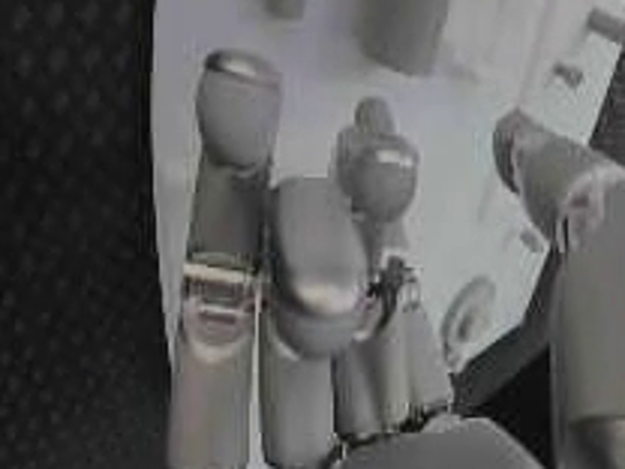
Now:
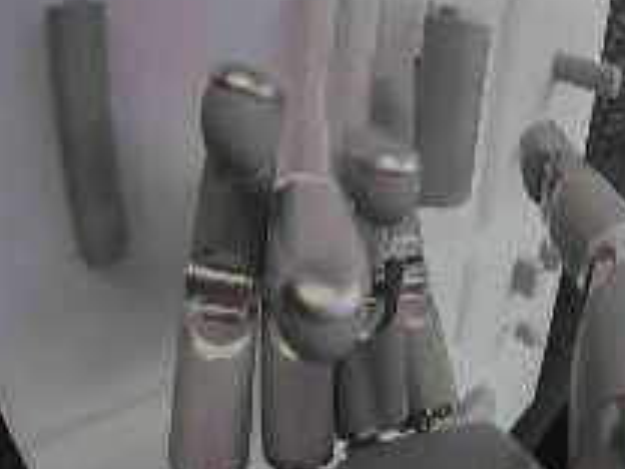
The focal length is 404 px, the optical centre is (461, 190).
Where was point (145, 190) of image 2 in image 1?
out of view
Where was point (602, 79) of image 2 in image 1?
out of view
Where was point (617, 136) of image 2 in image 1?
out of view
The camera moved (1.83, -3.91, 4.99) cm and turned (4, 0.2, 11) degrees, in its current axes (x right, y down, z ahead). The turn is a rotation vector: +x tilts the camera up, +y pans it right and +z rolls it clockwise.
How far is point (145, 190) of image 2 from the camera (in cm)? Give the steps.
In image 1: out of view, so can't triangulate
Depth by eye ≈ 9.4 cm
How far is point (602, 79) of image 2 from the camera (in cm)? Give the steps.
In image 1: out of view, so can't triangulate
Depth by eye ≈ 22.9 cm
